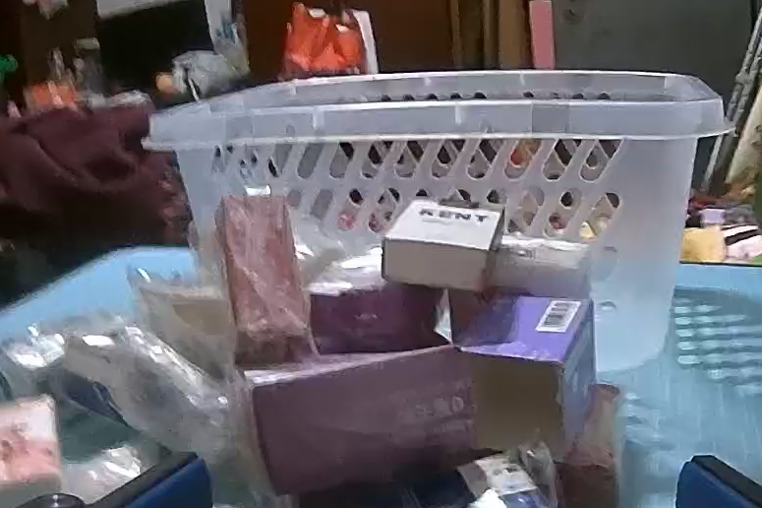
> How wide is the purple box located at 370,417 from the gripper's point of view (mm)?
39 millimetres
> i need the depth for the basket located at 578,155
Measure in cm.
30.3 centimetres
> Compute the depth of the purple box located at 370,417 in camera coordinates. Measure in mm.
214 millimetres
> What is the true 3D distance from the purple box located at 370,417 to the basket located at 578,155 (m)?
0.151 metres
